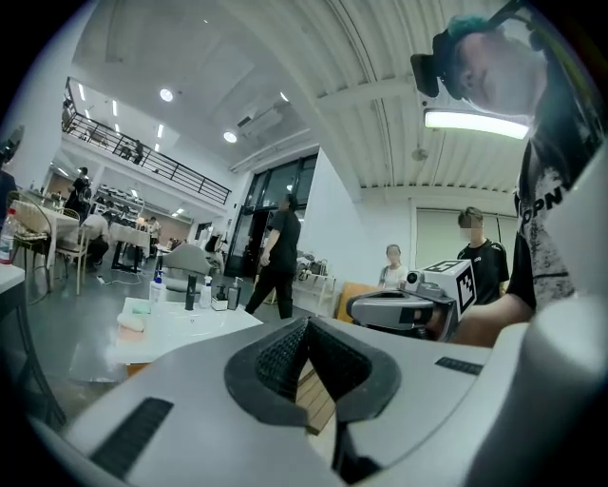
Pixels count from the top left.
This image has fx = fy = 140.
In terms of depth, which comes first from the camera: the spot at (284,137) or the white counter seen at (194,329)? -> the white counter seen at (194,329)
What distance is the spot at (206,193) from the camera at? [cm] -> 514.5 cm
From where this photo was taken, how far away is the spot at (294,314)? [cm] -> 232.3 cm
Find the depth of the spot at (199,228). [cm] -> 708.5 cm
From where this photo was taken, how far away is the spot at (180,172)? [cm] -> 415.8 cm
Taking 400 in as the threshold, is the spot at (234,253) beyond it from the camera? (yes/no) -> no
